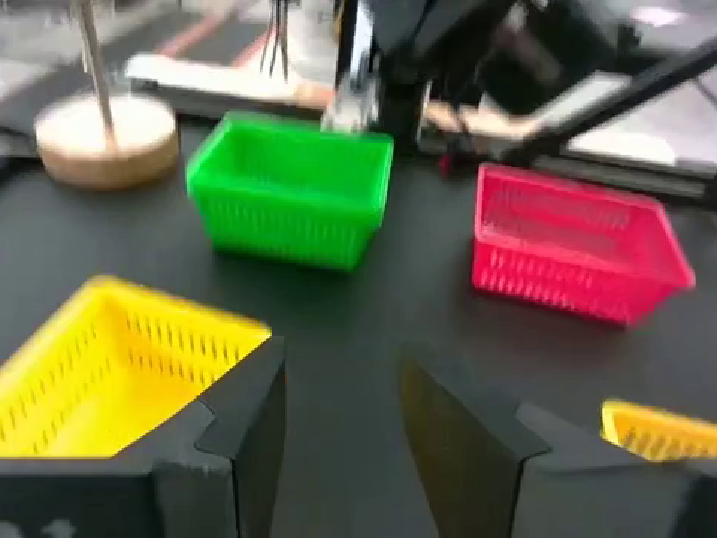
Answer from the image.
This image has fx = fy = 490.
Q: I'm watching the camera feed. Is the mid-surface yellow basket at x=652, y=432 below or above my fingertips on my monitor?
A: Below.
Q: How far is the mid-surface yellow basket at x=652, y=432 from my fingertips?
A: About 235 millimetres.
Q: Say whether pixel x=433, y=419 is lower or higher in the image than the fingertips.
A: Lower.
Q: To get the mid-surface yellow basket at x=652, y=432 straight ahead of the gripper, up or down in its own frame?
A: Down.
